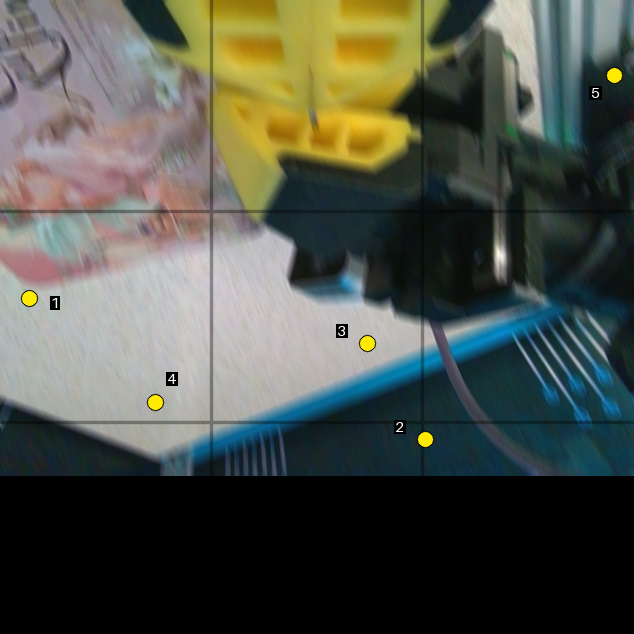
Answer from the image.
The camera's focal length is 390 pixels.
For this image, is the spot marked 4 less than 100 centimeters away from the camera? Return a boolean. True
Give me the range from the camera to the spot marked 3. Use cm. 54.2
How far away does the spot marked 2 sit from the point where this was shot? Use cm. 58.2
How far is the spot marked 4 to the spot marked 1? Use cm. 25.2
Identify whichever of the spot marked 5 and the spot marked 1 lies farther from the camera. spot marked 1
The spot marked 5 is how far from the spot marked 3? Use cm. 40.3
